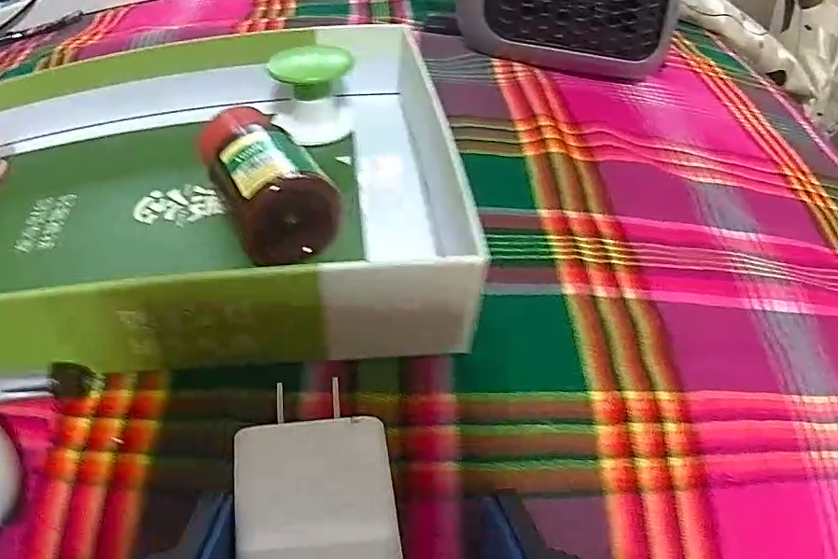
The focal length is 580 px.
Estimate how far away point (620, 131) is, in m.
0.222
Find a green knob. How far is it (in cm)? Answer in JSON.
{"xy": [310, 67], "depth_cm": 19.1}
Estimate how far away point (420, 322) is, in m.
0.140
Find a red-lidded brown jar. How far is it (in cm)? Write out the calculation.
Position in the image: (284, 206)
Endpoints: (224, 204), (314, 161)
Size in the image = √((314 - 224)² + (204 - 161)²) = 100 px
True size ≈ 2.8 cm
Depth = focal length × true size / size in the image = 580 × 2.8 / 100 = 16.2 cm
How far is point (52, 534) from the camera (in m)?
0.123
